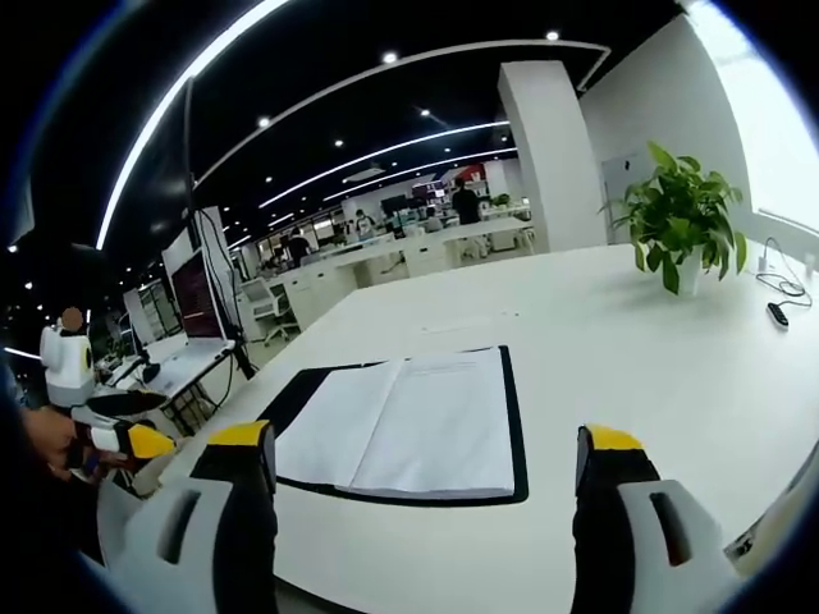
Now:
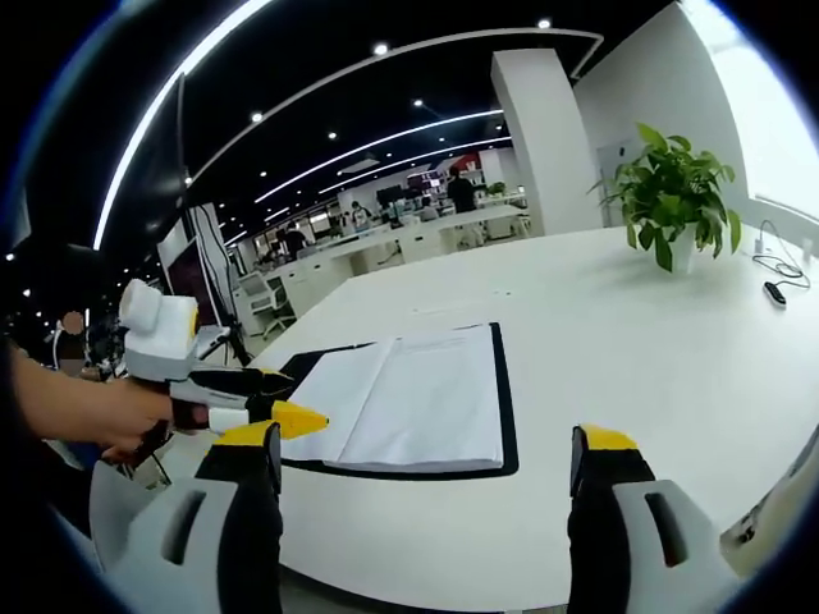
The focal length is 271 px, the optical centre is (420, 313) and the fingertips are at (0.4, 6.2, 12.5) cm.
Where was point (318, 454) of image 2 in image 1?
[329, 478]
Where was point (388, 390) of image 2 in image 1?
[399, 414]
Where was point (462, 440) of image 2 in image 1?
[474, 468]
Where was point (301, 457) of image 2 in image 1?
[311, 480]
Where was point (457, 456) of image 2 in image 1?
[470, 485]
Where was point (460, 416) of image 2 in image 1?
[471, 442]
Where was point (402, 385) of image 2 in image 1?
[413, 409]
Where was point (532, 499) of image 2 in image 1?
[541, 524]
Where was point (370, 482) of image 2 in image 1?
[382, 508]
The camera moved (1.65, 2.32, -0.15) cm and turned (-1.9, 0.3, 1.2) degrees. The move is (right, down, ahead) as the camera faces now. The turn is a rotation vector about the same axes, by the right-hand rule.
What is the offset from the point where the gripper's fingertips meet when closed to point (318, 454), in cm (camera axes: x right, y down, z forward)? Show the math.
Match in image 1: (329, 478)
Lens distortion: significant, but it mostly cancels in the depth
With the camera's turn undone = (329, 478) rotated by (1.9, -0.3, -1.2) degrees = (333, 468)
Shift in x = 333 − 318 = 15 px
Pixels from centre = 333 − 420 = -87 px
Depth = (focal length × move right − pixels from centre × move ahead) ÷ shift = (271 × 1.65 − (-87) × (-0.15)) ÷ 15 = (447.15 − 13.05) ÷ 15 = 434.1 ÷ 15 = 28.9 cm
Right of the camera ≈ -12.9 cm
Down from the camera ≈ 17.7 cm
From the fingertips = (right, down, depth) − fingertips = (-12.9, 17.7, 28.9) − (0.4, 6.2, 12.5) = (-13.3, 11.5, 16.4) cm
Between the fingers? no
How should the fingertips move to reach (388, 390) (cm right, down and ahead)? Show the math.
Match in image 1: (399, 414)
Lens distortion: too large to triangulate
Depth ≈ 38.2 cm
Right of the camera ≈ -4.7 cm
Down from the camera ≈ 11.2 cm
From the fingertips = (right, down, depth) − fingertips = (-4.7, 11.2, 38.2) − (0.4, 6.2, 12.5) = (-5.1, 5.0, 25.7) cm
Between the fingers? no
